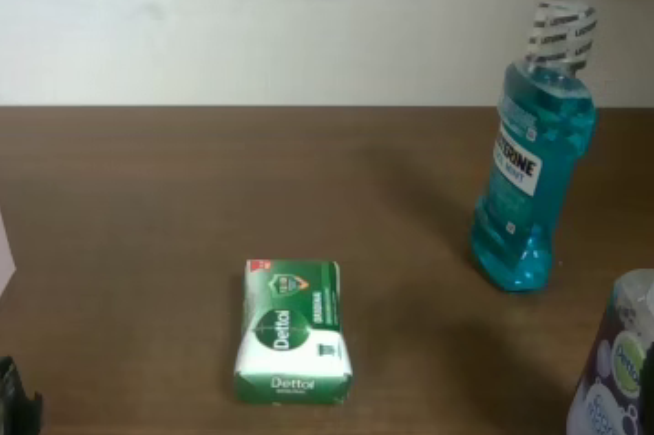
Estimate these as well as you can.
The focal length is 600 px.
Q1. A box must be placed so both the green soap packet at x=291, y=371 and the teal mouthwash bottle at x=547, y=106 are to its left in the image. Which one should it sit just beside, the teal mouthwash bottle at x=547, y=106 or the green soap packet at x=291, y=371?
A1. The teal mouthwash bottle.

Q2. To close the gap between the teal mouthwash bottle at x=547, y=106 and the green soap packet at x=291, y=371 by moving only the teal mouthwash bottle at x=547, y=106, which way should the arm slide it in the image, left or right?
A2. Left.

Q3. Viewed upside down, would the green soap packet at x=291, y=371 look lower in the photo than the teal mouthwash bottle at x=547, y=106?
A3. No.

